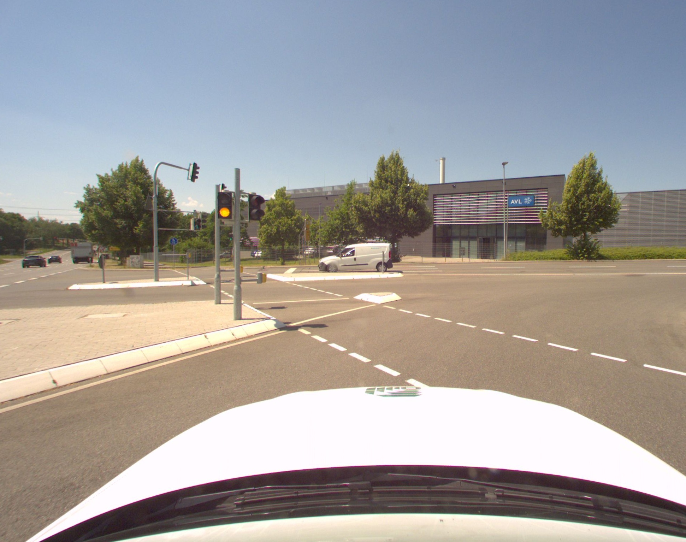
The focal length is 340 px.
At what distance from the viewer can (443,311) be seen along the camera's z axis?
8979mm

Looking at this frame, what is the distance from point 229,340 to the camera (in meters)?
6.57

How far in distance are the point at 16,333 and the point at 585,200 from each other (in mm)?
30481

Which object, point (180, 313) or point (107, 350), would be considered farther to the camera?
point (180, 313)

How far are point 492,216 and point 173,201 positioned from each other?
43.2m

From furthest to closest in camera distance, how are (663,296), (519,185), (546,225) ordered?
(519,185)
(546,225)
(663,296)

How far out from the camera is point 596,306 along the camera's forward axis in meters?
9.16

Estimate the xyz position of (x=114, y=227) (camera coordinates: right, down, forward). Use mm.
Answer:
(-21707, -4210, 36466)

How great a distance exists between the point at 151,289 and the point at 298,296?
23.7ft

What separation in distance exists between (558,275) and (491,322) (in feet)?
44.3

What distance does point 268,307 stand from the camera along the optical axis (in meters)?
10.4

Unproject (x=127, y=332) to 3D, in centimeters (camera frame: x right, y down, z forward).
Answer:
(-377, 107, 677)

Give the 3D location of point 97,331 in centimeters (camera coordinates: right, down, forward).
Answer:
(-438, 107, 696)

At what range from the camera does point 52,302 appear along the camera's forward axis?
41.4ft

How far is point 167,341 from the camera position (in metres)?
6.02

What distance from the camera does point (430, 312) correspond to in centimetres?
896

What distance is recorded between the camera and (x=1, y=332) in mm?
6988

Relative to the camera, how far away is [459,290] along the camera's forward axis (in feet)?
42.9

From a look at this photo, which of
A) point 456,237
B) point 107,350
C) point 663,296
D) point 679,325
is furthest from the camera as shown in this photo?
point 456,237

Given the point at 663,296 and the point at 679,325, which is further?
the point at 663,296

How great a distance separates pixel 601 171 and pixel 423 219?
1460 centimetres

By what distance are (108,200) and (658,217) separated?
201 ft

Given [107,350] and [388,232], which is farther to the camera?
[388,232]
